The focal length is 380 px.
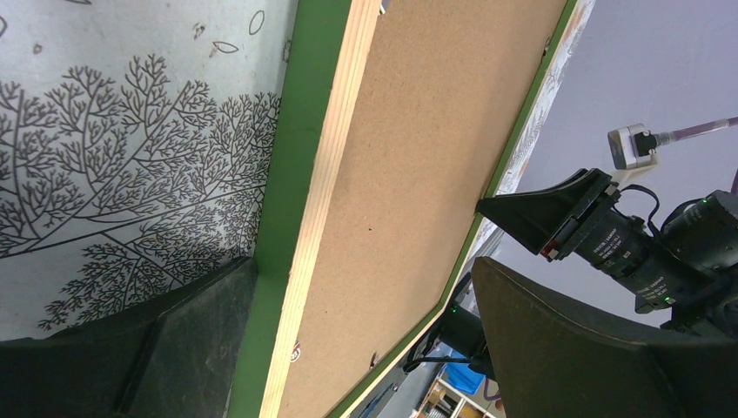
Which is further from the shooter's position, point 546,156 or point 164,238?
point 546,156

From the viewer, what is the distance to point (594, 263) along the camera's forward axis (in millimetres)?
377

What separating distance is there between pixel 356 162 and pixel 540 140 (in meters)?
0.632

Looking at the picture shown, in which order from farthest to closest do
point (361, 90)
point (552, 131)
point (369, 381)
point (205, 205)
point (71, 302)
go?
point (552, 131) → point (369, 381) → point (361, 90) → point (205, 205) → point (71, 302)

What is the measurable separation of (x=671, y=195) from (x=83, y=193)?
2.548ft

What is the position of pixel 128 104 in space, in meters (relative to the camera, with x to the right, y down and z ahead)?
(-0.058, -0.026, 0.088)

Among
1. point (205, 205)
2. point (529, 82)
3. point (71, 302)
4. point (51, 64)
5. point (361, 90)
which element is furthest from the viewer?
point (529, 82)

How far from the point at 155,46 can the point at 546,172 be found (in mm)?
743

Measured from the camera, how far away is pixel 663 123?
0.583 metres

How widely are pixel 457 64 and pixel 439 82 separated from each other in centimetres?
2.0

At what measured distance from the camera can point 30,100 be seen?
0.241 ft

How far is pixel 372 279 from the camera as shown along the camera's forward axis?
0.825ft

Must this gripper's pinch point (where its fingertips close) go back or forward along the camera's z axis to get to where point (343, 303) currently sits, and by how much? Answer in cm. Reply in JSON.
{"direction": "forward", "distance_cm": 7.8}

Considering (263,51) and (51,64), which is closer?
(51,64)

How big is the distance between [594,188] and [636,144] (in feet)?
0.207

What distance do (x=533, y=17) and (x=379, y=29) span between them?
22.0 centimetres

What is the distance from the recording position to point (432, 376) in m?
0.868

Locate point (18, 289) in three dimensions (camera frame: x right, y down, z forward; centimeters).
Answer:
(-8.2, 1.8, 8.6)

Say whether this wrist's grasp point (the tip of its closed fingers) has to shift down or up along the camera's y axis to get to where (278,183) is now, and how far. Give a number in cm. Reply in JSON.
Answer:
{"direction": "up", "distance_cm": 2.9}

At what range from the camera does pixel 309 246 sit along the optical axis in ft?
0.475

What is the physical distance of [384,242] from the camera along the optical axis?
0.239 metres

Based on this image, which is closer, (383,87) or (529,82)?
(383,87)

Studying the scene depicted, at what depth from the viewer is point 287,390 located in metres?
0.216

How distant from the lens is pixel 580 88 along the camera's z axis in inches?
24.76

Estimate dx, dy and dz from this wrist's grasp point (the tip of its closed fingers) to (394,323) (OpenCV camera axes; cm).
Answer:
(2.4, 8.3, 19.6)

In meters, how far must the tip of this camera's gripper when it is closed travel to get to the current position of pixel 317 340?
0.094

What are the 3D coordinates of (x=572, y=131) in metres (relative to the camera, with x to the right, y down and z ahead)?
(0.359, -0.146, 0.663)
